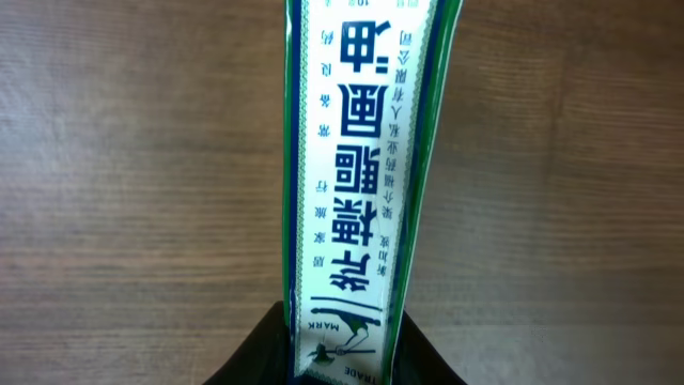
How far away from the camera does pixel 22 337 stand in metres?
0.128

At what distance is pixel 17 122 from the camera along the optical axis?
0.400 feet

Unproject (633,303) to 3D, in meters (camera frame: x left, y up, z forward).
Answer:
(-0.147, -0.056, 0.172)

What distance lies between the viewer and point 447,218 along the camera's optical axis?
151 millimetres

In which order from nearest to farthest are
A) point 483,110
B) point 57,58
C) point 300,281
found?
point 300,281 < point 57,58 < point 483,110

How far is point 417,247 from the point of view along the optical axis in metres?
0.150

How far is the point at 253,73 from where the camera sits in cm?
13.3

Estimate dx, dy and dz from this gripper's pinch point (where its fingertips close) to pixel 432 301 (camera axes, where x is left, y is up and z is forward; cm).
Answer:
(-4.2, -1.4, 5.9)

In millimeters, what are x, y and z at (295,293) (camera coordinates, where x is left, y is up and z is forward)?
(9, -21, 73)

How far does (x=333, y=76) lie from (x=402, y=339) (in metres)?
0.054

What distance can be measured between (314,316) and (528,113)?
13.4 cm

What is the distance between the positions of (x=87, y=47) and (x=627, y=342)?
0.897ft

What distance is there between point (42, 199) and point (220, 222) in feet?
0.208

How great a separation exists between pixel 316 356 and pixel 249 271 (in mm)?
72

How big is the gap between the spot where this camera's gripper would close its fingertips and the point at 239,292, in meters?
0.060

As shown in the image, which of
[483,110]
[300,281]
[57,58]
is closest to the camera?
[300,281]

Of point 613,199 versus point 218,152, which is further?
point 613,199

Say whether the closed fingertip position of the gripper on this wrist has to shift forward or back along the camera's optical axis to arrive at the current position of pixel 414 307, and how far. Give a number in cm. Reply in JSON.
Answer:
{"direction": "forward", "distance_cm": 5.8}

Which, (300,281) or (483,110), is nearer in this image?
(300,281)

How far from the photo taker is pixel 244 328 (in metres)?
0.141

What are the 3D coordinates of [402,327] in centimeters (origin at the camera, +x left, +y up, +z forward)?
(-1.4, -2.9, 7.4)

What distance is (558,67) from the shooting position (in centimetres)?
15.3

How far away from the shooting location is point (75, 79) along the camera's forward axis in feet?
0.405

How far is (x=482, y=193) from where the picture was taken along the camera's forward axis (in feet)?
0.501

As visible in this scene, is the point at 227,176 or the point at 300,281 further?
the point at 227,176

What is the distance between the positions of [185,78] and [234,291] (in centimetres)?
8.5

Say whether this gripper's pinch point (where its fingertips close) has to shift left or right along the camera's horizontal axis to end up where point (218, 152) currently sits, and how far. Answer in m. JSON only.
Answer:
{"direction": "left", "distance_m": 0.046}
